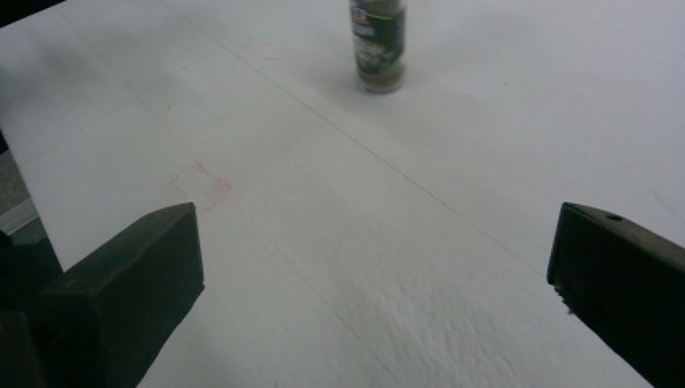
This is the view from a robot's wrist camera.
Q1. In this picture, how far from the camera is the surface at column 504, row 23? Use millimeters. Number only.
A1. 304

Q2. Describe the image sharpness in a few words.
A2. Slightly blurry and grainy

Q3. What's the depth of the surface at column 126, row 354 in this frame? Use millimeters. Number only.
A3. 60

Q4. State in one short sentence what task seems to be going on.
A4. An open gripper appears to be positioned to approach a small jar on a white surface.

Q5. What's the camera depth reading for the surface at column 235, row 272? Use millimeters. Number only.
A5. 208

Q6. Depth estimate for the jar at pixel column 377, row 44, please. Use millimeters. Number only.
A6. 239

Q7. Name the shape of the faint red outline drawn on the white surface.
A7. Roughly a square or diamond

